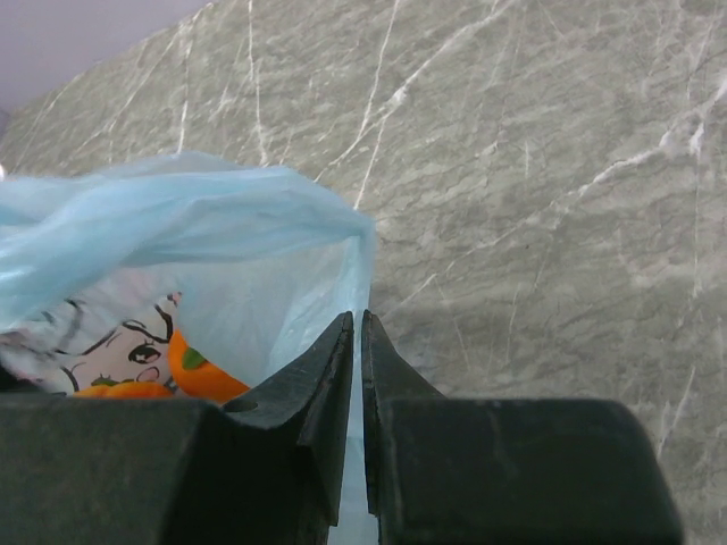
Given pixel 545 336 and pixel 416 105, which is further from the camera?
pixel 416 105

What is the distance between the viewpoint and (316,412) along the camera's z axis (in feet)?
0.280

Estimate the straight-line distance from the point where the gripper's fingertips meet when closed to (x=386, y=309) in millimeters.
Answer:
160

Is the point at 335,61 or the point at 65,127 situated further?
the point at 65,127

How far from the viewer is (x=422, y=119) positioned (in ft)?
1.162

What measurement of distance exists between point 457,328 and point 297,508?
8.49 inches

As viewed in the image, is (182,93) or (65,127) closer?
(182,93)

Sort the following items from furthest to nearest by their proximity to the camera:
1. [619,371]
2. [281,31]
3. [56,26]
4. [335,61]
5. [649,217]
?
[56,26] > [281,31] > [335,61] > [649,217] > [619,371]

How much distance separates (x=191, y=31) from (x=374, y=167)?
405mm

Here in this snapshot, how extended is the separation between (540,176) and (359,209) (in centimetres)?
13.4

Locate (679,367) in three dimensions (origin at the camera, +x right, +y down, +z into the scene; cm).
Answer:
(15.5, 4.9, 22.3)

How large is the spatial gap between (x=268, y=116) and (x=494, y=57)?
0.223 m

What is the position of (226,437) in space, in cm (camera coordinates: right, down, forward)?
(-1.4, 1.6, 4.3)

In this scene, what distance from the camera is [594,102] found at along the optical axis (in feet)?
0.965

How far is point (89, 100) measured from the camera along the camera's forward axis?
2.133ft

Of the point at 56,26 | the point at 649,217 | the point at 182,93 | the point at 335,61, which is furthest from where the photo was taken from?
the point at 56,26

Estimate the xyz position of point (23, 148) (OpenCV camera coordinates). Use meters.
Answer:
(-0.552, -0.194, 0.697)

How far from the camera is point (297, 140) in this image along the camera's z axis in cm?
41.3

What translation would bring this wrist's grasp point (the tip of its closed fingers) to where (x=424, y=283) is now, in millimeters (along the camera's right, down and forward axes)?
(40, -10, 153)

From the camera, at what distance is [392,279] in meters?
0.315

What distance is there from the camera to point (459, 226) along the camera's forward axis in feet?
1.004

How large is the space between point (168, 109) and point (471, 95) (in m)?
0.382

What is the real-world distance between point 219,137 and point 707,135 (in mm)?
419

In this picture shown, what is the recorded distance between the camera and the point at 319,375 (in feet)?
0.325

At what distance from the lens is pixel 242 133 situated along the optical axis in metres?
0.454

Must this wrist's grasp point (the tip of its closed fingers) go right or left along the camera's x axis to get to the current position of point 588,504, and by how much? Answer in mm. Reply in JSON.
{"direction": "right", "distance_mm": 20}

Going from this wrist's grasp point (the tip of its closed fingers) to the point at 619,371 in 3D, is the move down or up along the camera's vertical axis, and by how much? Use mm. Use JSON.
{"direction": "down", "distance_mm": 35}
